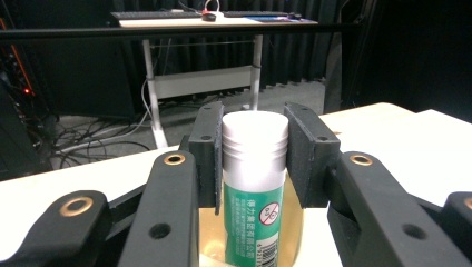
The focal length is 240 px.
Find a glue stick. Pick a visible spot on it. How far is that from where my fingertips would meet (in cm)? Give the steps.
Where the fingertips would meet: pixel (257, 138), depth ≈ 11.2 cm
Glue stick: pixel (254, 129), depth ≈ 7.9 cm
Forward = object depth − fingertip depth = 7.9 − 11.2 = -3.3 cm
Right of the fingertips ≈ -0.4 cm
Down from the fingertips ≈ -0.3 cm
Total distance = √(forward² + right² + down²) = √((-3.3)² + (-0.4)² + (-0.3)²) = 3.3 cm
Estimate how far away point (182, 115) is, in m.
1.91
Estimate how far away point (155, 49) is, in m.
1.76
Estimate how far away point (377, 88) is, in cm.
127.6
